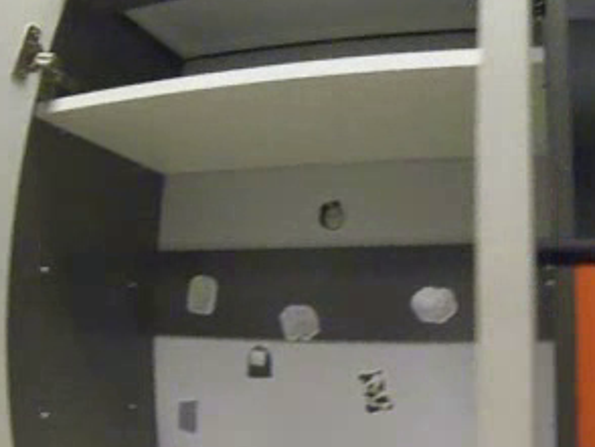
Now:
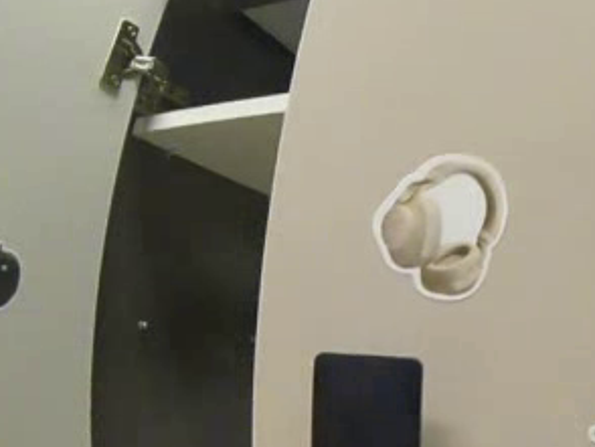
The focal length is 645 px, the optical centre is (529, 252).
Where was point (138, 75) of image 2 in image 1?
[40, 69]
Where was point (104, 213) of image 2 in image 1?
[15, 179]
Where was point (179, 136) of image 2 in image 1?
[70, 117]
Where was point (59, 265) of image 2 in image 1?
out of view
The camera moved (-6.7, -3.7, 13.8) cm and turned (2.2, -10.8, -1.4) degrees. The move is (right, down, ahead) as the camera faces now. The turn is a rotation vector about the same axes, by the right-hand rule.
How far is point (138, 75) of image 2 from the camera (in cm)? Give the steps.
Same point in image 1: (40, 69)
Lens distortion: too large to triangulate
Depth by eye ≈ 44.1 cm
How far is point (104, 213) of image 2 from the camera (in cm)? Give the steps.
Same point in image 1: (15, 179)
Lens distortion: too large to triangulate
Depth by eye ≈ 41.8 cm
